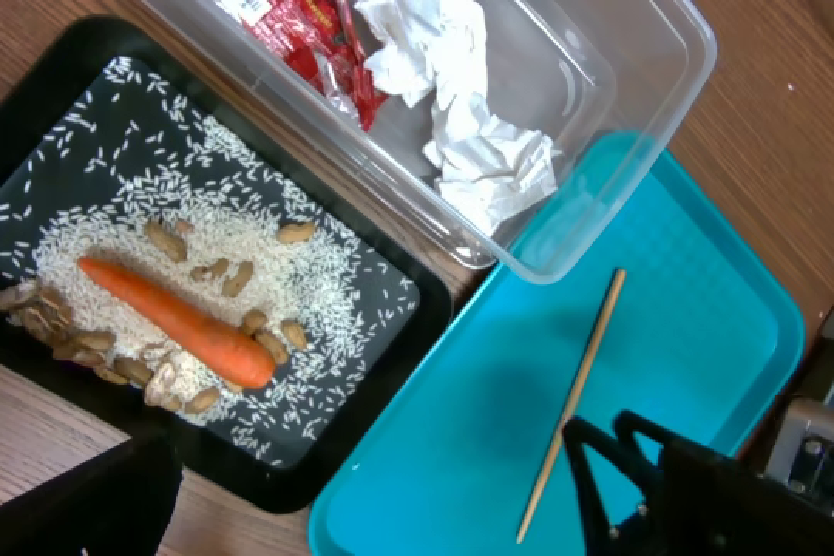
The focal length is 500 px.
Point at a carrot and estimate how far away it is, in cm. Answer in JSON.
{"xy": [176, 315], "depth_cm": 30.1}
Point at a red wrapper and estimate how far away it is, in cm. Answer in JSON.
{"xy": [315, 37], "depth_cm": 30.5}
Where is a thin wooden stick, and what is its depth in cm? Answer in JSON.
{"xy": [575, 393], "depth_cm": 41.3}
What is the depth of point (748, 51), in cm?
42.7
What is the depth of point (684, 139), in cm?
42.0
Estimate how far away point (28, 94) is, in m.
0.270
